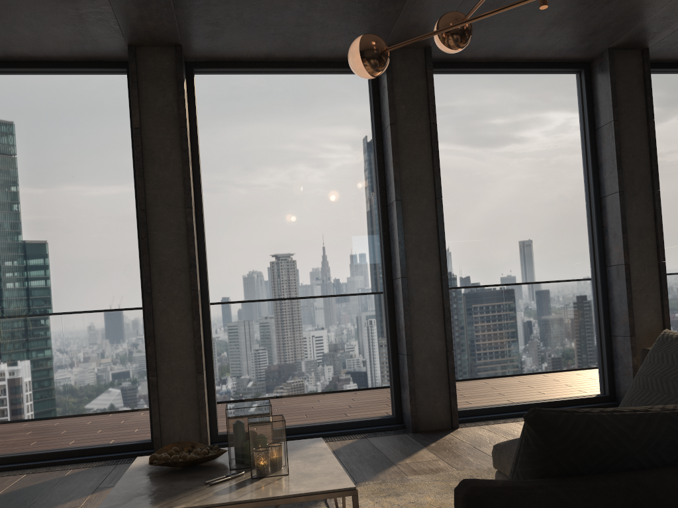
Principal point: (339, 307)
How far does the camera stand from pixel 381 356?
4.78 metres

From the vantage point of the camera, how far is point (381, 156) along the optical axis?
15.7ft

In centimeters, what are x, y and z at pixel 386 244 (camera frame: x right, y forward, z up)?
(39, 477, 52)

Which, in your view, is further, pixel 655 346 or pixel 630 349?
pixel 630 349

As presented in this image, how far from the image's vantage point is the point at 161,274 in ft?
14.0

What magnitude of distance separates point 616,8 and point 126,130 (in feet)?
12.2

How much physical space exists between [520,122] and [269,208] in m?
2.30

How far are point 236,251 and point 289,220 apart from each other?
495 millimetres

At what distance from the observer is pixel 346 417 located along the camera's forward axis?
15.5 feet

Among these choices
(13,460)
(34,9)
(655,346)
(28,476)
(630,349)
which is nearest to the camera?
(655,346)

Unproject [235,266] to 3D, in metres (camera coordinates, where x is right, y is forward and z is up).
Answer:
(-0.82, 4.61, 0.32)

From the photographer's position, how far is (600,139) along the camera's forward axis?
504cm

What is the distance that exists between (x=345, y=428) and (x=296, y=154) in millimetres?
2242

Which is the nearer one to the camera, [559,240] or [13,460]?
[13,460]

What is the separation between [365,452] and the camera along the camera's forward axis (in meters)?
3.99

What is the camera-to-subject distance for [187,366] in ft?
14.0

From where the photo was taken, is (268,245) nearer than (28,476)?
No

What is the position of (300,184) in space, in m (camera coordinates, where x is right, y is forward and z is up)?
(-0.31, 4.71, 0.99)

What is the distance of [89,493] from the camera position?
3443 mm

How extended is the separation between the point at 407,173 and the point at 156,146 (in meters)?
1.90

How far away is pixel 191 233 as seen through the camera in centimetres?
427

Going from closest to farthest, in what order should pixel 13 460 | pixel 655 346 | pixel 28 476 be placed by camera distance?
pixel 655 346 → pixel 28 476 → pixel 13 460

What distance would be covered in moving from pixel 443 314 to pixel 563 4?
92.7 inches
